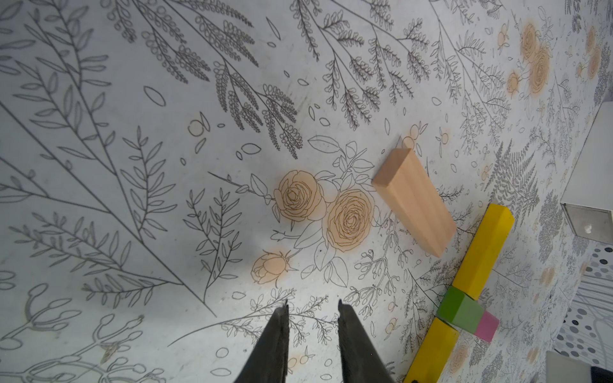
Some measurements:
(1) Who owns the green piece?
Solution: The photo doesn't show who owns the green piece, so I can't tell.
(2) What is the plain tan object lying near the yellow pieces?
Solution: A wooden block
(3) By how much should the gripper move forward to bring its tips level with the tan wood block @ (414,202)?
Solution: 64 mm
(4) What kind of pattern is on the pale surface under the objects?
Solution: It has a botanical pattern of dark-outlined leafy sprigs and tan flowers.
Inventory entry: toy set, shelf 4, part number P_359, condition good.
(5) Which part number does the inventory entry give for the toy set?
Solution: The part number given for the toy set is P_359.
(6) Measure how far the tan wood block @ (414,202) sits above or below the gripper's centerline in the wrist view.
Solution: up: 17 mm
